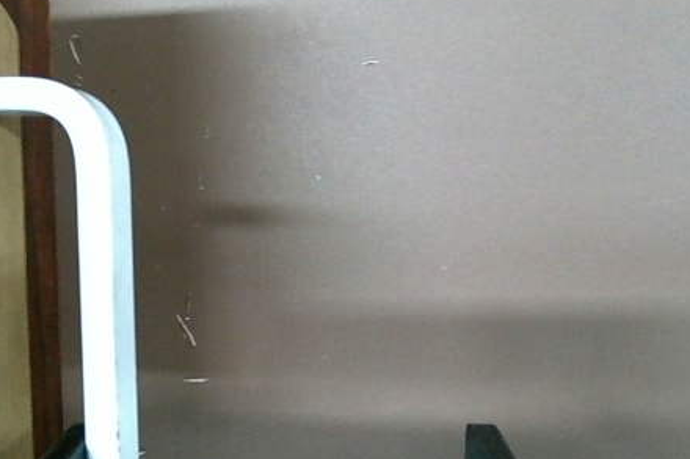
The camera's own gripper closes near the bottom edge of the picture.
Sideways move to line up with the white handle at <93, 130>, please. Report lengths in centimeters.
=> Left 4.0 centimeters.
